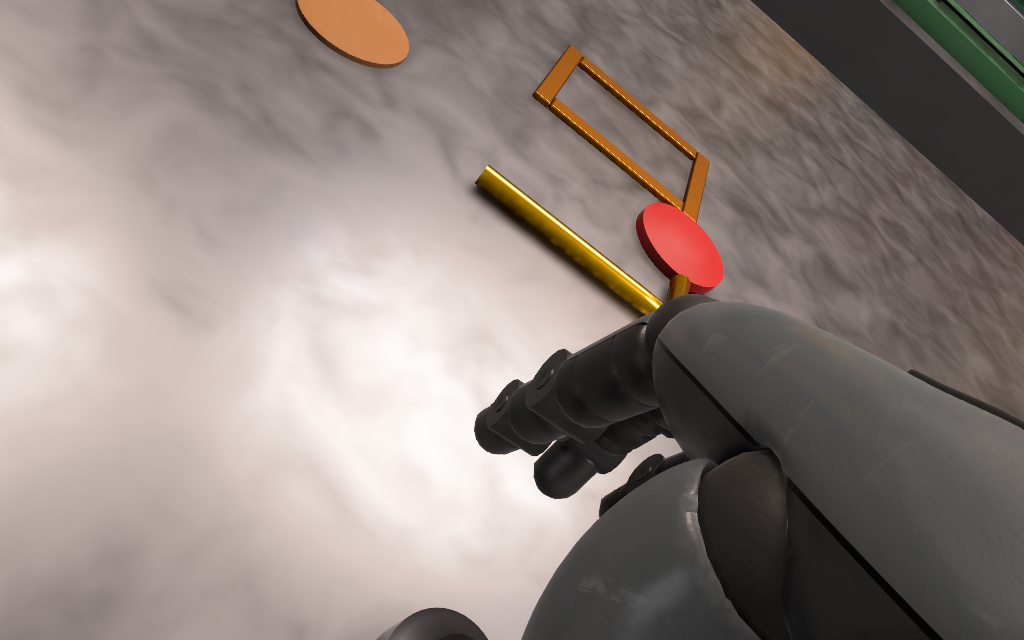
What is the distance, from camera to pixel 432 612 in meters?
0.282

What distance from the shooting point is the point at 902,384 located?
0.277 ft

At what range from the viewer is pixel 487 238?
464 mm

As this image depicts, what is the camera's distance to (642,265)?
0.549m

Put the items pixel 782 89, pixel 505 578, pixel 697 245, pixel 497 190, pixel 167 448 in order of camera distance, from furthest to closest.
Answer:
1. pixel 782 89
2. pixel 697 245
3. pixel 497 190
4. pixel 505 578
5. pixel 167 448

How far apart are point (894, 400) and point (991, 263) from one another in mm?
1249

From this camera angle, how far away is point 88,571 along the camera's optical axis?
0.804ft

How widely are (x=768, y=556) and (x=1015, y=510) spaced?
2.4cm

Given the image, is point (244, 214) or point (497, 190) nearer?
point (244, 214)

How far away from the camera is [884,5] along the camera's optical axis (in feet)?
5.441

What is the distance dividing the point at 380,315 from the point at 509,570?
0.144 metres

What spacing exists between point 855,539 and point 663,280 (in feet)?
1.631

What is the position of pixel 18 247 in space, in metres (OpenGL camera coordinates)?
(-0.202, 0.030, -0.293)

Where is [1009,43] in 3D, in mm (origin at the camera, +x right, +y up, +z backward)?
(1241, 690, -1791)

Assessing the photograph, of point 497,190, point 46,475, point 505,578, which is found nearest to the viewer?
point 46,475

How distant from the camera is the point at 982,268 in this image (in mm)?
1067

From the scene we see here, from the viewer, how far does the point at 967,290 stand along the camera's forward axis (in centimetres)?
96.6

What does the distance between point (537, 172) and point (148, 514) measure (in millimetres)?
364

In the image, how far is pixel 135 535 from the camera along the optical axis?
0.259 metres

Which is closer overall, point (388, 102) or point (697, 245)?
point (388, 102)

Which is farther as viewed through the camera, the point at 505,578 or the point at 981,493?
the point at 505,578

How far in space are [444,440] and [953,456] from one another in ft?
0.992

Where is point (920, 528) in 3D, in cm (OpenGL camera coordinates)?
(3.6, -1.8, -6.3)
